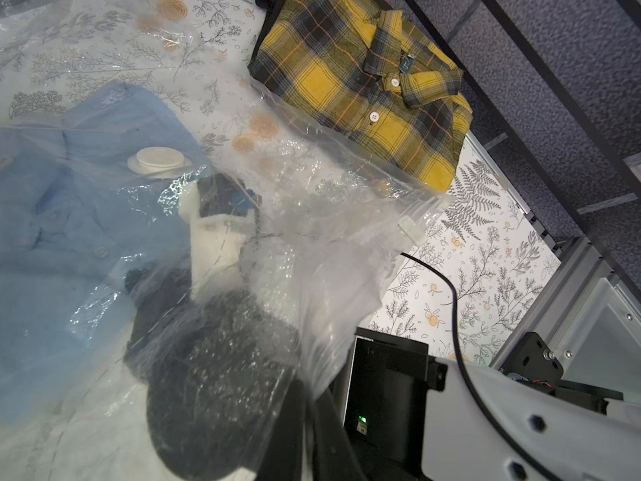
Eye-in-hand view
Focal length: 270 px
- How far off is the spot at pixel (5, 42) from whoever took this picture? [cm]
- 28.5 centimeters
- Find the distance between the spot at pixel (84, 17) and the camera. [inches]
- 12.5 inches
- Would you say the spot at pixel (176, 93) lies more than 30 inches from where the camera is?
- nope
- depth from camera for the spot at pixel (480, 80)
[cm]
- 47.6 centimeters
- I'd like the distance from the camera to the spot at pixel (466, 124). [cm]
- 43.7 centimeters
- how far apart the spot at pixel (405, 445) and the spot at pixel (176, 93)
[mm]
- 406 millimeters
